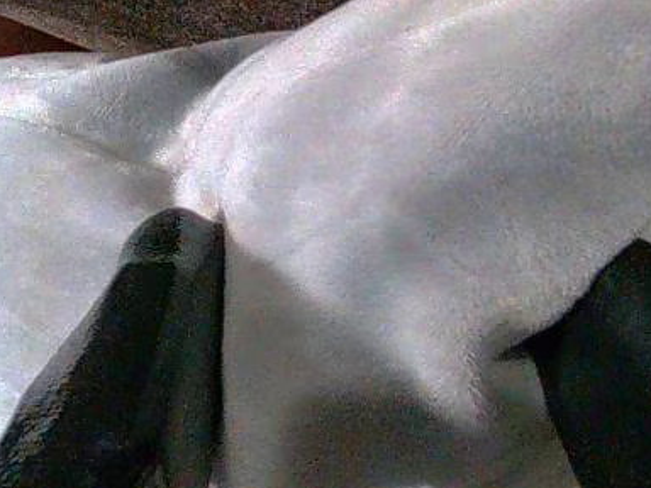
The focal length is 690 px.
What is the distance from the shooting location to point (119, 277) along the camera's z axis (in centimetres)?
8.0

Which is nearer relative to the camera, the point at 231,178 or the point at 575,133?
the point at 575,133

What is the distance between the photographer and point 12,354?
123 mm

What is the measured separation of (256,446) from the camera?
8.8 centimetres

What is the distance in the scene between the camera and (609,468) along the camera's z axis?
74mm

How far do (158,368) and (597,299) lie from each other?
0.046 metres

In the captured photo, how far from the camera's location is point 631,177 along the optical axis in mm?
70

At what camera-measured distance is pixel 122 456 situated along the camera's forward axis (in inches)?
2.44

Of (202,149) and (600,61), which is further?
(202,149)

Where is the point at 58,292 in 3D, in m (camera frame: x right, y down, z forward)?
(-0.046, 0.008, 0.118)

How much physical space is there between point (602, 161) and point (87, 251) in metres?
0.084

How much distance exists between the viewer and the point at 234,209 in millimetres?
91

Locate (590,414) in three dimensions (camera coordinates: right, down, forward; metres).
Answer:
(0.029, 0.018, 0.076)

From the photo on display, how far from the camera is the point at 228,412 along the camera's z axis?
0.288 feet

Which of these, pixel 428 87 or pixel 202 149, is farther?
pixel 202 149

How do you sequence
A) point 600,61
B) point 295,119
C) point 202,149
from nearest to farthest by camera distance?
1. point 600,61
2. point 295,119
3. point 202,149

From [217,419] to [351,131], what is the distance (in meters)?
0.040

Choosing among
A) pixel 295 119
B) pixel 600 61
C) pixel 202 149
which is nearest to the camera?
pixel 600 61

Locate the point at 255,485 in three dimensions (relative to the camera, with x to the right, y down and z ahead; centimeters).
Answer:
(-0.9, 3.1, 9.0)

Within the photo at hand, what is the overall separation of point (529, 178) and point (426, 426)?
33mm

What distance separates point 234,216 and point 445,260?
0.097 feet

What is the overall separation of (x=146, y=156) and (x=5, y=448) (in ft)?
0.235

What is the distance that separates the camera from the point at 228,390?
87mm
